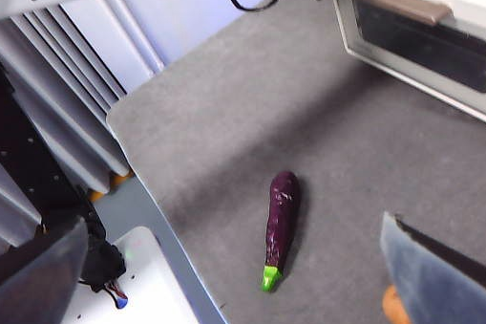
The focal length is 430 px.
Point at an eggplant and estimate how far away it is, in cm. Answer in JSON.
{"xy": [285, 191], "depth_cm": 58.8}
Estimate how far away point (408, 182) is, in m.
0.572
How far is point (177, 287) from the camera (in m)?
0.087
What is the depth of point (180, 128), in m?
0.804
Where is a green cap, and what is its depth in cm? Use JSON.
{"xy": [272, 274], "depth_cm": 9.5}
